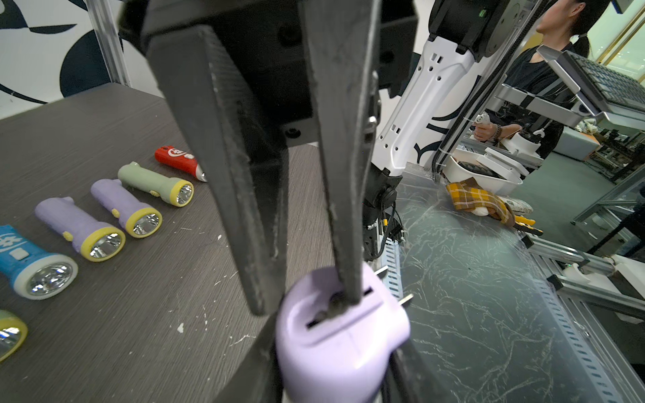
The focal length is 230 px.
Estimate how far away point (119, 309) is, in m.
0.29
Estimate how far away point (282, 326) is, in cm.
6.5
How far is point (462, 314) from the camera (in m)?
0.41
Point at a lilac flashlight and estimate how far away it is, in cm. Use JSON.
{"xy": [139, 219], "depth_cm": 33.8}
